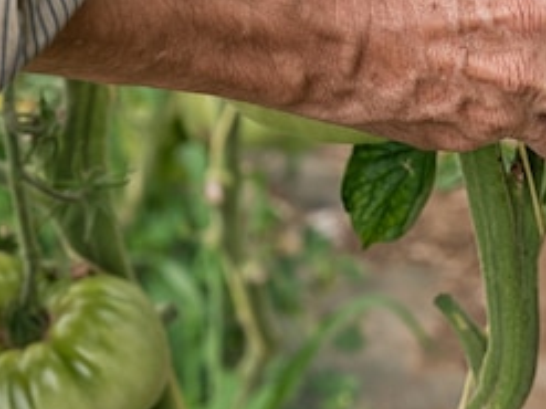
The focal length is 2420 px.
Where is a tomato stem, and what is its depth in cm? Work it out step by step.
Location: (21, 215)
Edges: (12, 82), (29, 339)
Span in pixels = √((29 - 12)² + (339 - 82)²) = 258 px
True span ≈ 13.2 cm
Depth = focal length × true span / span in pixels = 2420 × 13.2 / 258 = 123.8 cm
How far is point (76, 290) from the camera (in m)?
1.264
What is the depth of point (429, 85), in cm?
100.2
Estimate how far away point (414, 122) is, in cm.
101.1
